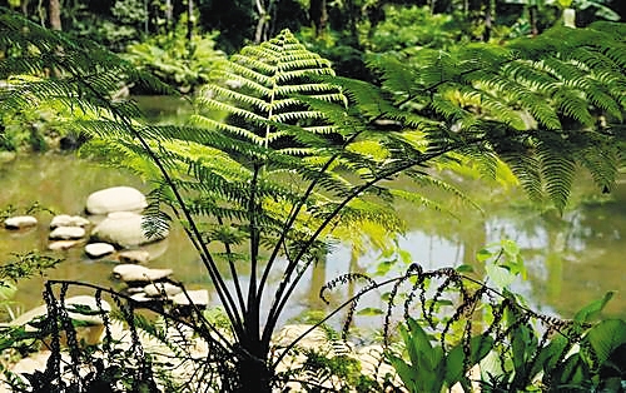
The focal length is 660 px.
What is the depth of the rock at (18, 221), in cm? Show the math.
Opposite edges: (3, 225), (37, 219)
Physical size: about 25.5 cm
Size in the image = sqrt((37 - 3)^2 + (225 - 219)^2) = 35 px
Depth = focal length * physical size / size in the image = 660 * 25.5 / 35 = 480.9 cm
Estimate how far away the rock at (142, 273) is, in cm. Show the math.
Opposite edges: (112, 273), (172, 273)
Physical size: about 36.0 cm
Size in the image = 172 - 112 = 60 px
Depth = focal length * physical size / size in the image = 660 * 36.0 / 60 = 396.0 cm
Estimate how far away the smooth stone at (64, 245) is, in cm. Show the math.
Opposite edges: (47, 245), (80, 243)
Physical size: about 22.4 cm
Size in the image = sqrt((80 - 47)^2 + (245 - 243)^2) = 33 px
Depth = focal length * physical size / size in the image = 660 * 22.4 / 33 = 448.0 cm
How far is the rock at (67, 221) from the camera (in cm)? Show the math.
Opposite edges: (49, 223), (89, 222)
Physical size: about 29.8 cm
Size in the image = sqrt((89 - 49)^2 + (223 - 222)^2) = 40 px
Depth = focal length * physical size / size in the image = 660 * 29.8 / 40 = 491.7 cm
